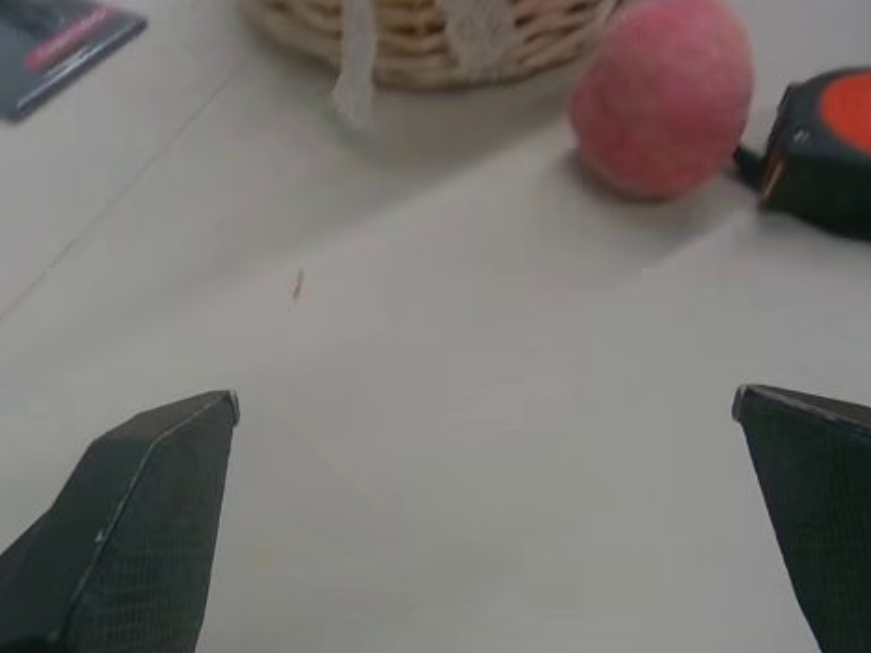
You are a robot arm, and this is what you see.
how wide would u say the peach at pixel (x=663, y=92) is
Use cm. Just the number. 5.7
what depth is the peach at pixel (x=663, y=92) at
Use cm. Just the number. 23.9
